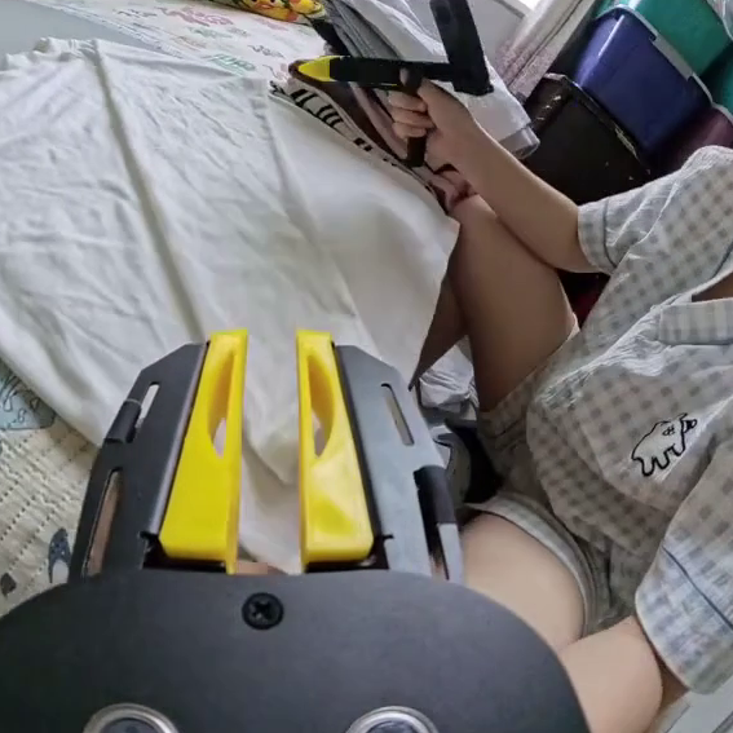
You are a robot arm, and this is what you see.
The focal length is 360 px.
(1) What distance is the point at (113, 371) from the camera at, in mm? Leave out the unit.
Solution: 182
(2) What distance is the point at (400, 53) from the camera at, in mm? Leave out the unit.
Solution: 465
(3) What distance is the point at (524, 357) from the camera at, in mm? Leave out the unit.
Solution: 573
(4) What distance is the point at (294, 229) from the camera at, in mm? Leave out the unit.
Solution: 320
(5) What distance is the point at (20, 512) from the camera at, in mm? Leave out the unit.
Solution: 130
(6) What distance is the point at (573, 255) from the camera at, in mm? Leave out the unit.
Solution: 479
